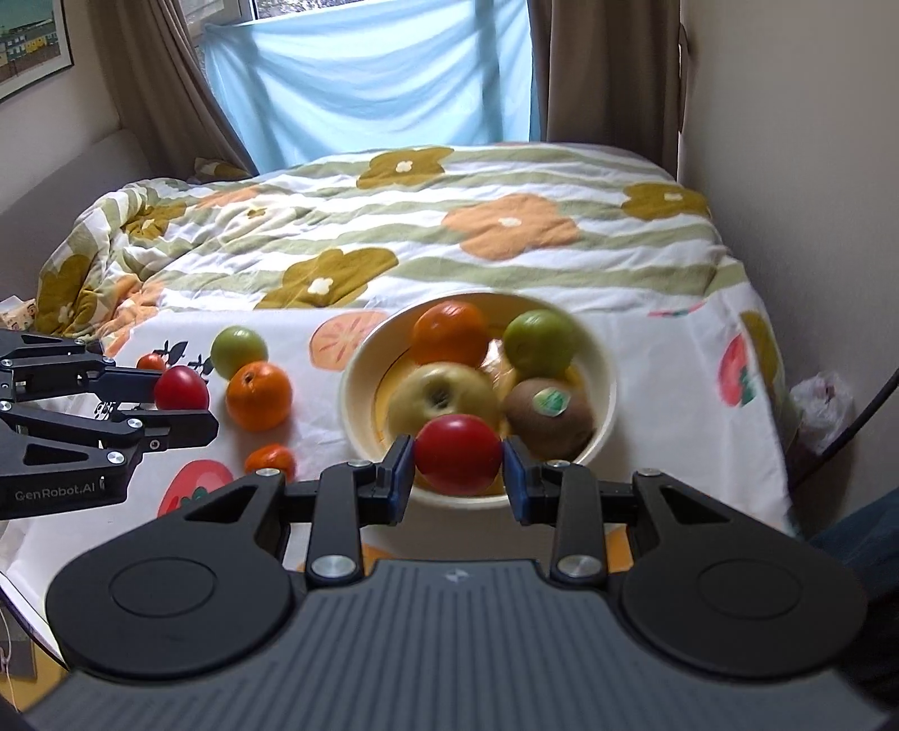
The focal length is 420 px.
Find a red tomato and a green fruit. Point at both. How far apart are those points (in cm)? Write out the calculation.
Red tomato: at (457, 450), depth: about 13.1 cm
Green fruit: at (239, 346), depth: about 33.4 cm
Difference in the image plane: about 19.2 cm
Depth difference = 33.4 - 13.1 = 20.3 cm
Total distance = sqrt(difference in the image plane^2 + depth difference^2) = sqrt(19.2^2 + 20.3^2) = 27.9 cm
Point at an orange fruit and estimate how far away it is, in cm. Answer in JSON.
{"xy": [260, 394], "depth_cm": 30.0}
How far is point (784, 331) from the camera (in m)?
0.74
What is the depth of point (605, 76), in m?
1.12
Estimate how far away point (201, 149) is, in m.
1.46
